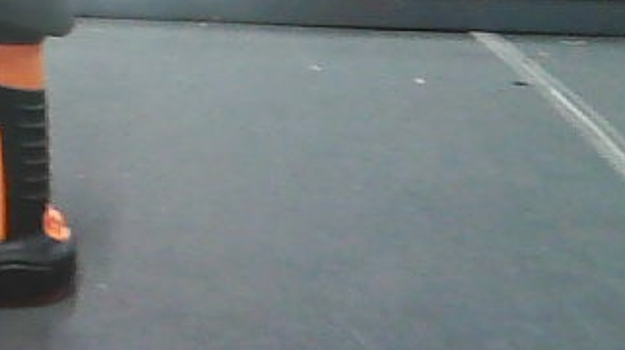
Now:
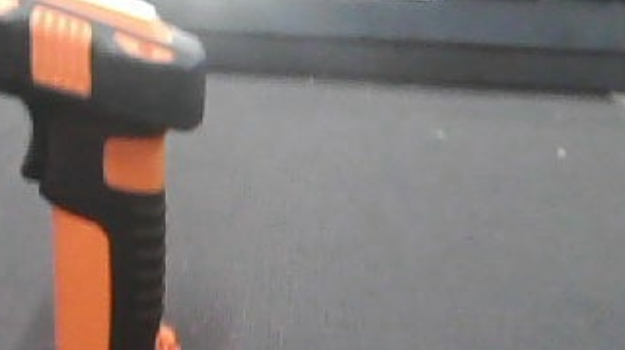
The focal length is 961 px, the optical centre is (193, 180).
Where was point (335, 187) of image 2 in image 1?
[217, 112]
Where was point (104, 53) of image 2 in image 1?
out of view
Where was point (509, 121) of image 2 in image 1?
[378, 56]
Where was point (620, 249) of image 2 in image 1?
[456, 153]
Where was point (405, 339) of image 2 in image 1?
[265, 224]
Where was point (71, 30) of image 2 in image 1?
out of view
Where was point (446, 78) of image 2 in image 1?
[326, 21]
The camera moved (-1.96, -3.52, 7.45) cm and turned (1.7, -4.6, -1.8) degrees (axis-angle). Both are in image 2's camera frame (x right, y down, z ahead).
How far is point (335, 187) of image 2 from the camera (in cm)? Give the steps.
In image 1: (217, 112)
Lens distortion: small
With the camera's turn undone = (217, 112) rotated by (-1.7, 4.6, 1.8) degrees = (296, 142)
Parallax in y = 142 - 187 = -45 px
Pixels from centre = 142 - 180 = -38 px
Depth = (focal length · move down - pixels from centre · move ahead) / parallax = (961 · (-3.52) - (-38) · 7.45) / (-45) = (-3382.72 - (-283.1)) / (-45) = -3099.62 / (-45) = 68.9 cm
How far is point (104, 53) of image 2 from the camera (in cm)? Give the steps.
In image 1: out of view, so can't triangulate
Depth by eye ≈ 32.7 cm
